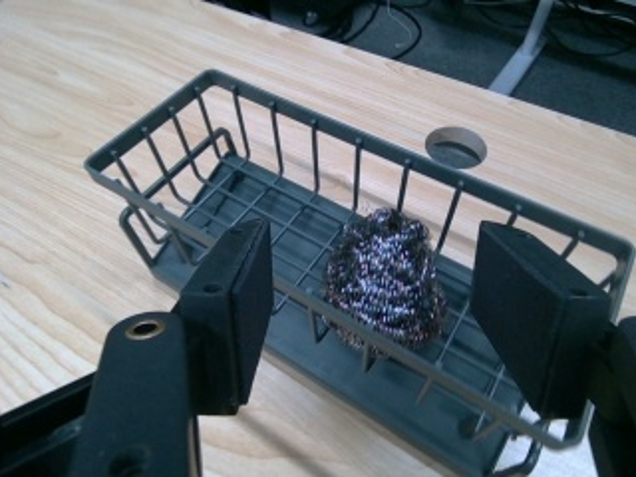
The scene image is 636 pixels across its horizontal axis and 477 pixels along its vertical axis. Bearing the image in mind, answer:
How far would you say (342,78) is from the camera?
404 millimetres

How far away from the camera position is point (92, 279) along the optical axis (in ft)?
0.953

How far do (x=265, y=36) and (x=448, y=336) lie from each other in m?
0.366

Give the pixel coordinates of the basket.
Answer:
[163,150]

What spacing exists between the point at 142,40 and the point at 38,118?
0.135 metres

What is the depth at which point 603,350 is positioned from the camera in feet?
0.222

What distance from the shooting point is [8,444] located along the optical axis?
61 millimetres

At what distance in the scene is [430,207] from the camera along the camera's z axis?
12.38 inches

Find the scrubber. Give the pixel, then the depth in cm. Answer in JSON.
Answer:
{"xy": [388, 279], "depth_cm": 16.7}

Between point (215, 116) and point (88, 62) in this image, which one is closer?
point (215, 116)

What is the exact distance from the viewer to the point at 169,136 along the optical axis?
37.0 cm

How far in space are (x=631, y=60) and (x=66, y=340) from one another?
1865 millimetres

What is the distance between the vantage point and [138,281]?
28.8cm

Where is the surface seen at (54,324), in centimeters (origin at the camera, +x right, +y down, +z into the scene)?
(-16.3, 5.4, 27.3)

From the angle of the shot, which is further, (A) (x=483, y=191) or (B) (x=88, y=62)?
(B) (x=88, y=62)

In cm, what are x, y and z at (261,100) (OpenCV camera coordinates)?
(-3.0, -7.5, 23.6)

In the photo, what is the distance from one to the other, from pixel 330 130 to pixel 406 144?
149mm

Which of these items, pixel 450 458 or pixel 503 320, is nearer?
pixel 503 320

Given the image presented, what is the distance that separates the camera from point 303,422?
232 millimetres
